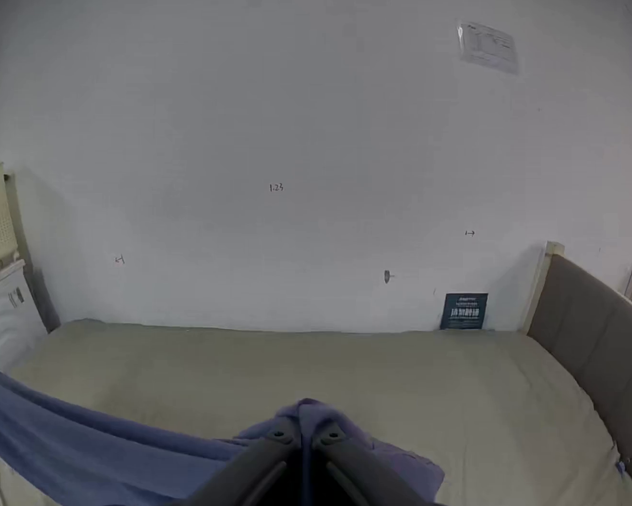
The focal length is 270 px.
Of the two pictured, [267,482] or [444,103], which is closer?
[267,482]

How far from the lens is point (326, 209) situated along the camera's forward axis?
801mm

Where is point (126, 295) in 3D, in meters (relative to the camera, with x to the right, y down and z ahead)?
(-0.766, 0.144, 0.923)

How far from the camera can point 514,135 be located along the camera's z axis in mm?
687

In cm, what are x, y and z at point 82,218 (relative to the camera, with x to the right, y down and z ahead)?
(-92.7, -18.1, 83.1)

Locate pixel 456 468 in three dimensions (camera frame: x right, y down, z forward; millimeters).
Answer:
(283, 406, 369)

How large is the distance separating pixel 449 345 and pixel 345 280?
15.77 inches

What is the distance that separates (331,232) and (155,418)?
0.704 metres

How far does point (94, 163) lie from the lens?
765mm

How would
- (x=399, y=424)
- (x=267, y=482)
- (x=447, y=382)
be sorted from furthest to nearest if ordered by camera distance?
1. (x=447, y=382)
2. (x=399, y=424)
3. (x=267, y=482)

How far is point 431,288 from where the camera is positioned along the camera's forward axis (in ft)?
2.798

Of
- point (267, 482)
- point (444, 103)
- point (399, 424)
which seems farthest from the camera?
point (444, 103)

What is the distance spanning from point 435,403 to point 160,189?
101.8cm

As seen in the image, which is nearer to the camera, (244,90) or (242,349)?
(244,90)

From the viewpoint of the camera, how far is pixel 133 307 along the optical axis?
3.078 ft

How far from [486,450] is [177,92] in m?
1.243

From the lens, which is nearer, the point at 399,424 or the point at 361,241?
the point at 399,424

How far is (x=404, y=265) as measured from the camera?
83.7 centimetres

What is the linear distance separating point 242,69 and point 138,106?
36.9 cm

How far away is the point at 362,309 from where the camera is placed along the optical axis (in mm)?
886

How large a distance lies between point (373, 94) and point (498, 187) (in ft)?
1.559

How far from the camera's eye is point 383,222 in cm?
80.3

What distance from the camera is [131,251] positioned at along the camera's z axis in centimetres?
86.7
